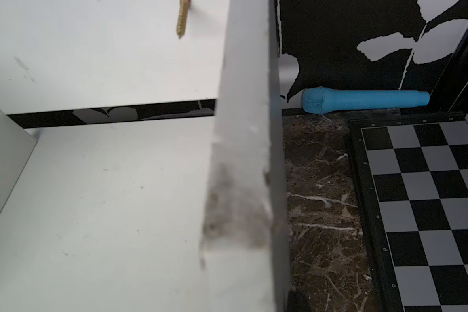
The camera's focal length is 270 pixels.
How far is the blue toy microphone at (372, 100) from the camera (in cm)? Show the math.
Physical size ≈ 23.5 cm
Edges: (300, 100), (429, 100)
Size in pixels = 429 − 300 = 129 px
Distance = focal length × physical size / size in pixels = 270 × 23.5 / 129 = 49.2 cm
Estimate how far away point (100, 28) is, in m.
0.125
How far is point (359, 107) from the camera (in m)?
0.492
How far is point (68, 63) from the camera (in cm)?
14.2
